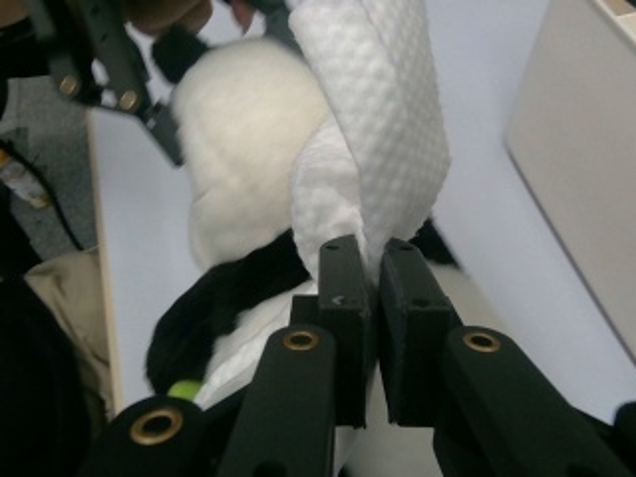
[request] Determine whether pixel 287,368 or pixel 229,203 is closer to the camera.
[reply] From the camera's viewpoint, the closer of pixel 287,368 and pixel 229,203 is pixel 287,368.
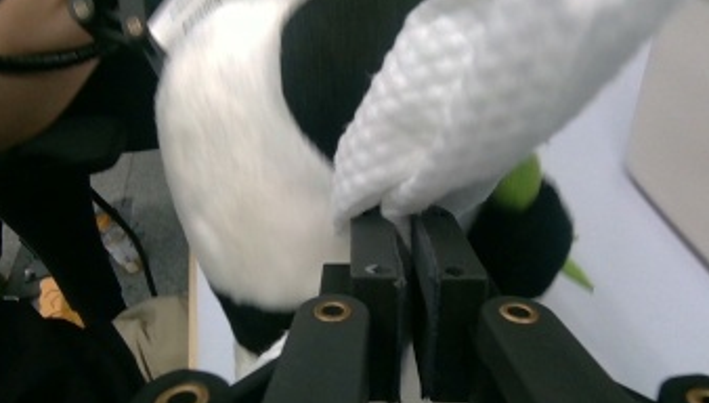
[request] Determine whether pixel 7,171 or pixel 133,47 is closer to the camera.
[reply] From the camera's viewpoint, the closer of pixel 7,171 and pixel 133,47 is pixel 133,47.
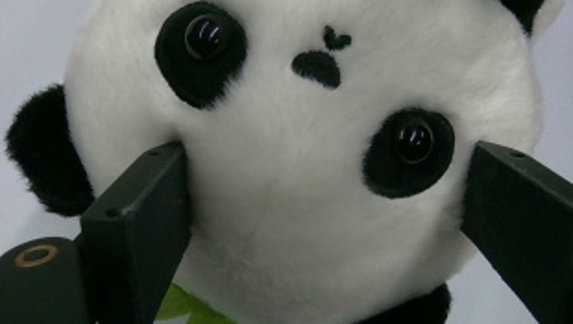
[request] Determine whether pixel 124,228 or pixel 474,217 is closer to the camera.
[reply] From the camera's viewpoint, the closer of pixel 124,228 and pixel 474,217 is pixel 124,228.
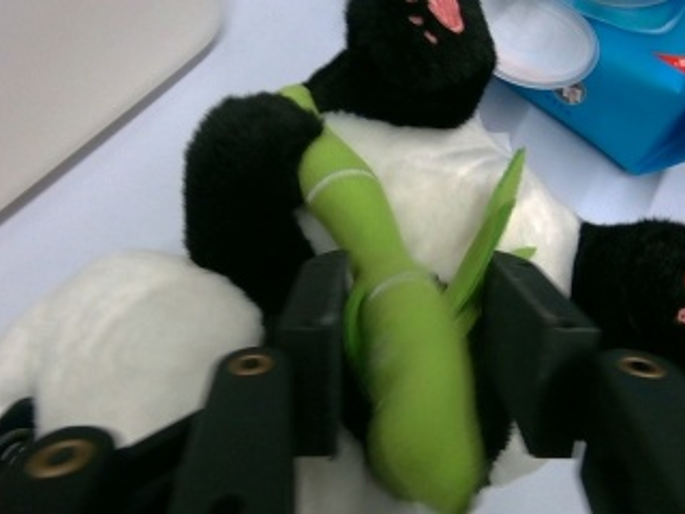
[request] Determine whether pixel 367,22 or pixel 405,253 is closer to the camera.
[reply] From the camera's viewpoint, the closer of pixel 367,22 and pixel 405,253 is pixel 405,253.
